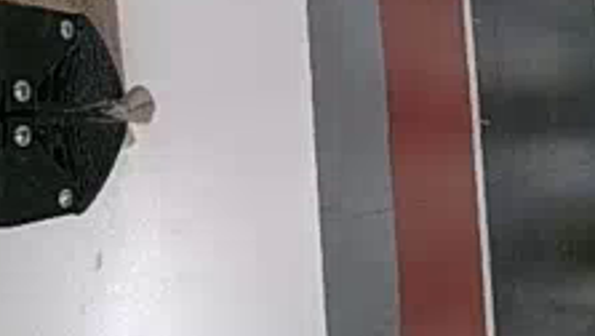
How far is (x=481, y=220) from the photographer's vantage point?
2.825 m

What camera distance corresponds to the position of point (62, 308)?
24.7 centimetres

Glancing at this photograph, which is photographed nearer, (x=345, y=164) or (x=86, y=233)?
(x=86, y=233)

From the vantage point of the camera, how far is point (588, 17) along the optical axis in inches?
211.05

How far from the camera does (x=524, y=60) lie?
358.1 centimetres

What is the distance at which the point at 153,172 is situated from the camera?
282mm

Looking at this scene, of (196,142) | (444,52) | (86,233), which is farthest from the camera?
(444,52)

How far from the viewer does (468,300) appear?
8.646 ft

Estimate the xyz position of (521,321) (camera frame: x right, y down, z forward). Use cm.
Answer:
(124.0, 84.4, 324.7)

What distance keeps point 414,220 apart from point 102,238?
2064 mm

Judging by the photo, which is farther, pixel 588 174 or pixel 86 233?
pixel 588 174

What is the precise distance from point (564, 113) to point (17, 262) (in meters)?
4.640

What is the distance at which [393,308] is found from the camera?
208.5cm

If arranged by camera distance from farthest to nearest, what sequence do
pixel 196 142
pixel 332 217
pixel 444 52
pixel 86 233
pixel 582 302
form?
1. pixel 582 302
2. pixel 444 52
3. pixel 332 217
4. pixel 196 142
5. pixel 86 233

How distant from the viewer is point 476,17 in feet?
9.528

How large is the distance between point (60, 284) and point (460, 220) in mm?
2507

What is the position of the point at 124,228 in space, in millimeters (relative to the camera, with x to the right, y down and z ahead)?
(-78, 27, 270)

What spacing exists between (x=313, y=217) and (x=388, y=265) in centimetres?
173.7

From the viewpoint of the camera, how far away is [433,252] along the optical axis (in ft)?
7.767

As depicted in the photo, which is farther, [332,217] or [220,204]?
[332,217]

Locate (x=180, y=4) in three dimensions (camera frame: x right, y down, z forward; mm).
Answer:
(-61, -86, 297)

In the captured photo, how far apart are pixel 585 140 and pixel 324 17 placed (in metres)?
3.933

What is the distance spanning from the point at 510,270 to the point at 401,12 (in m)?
1.642
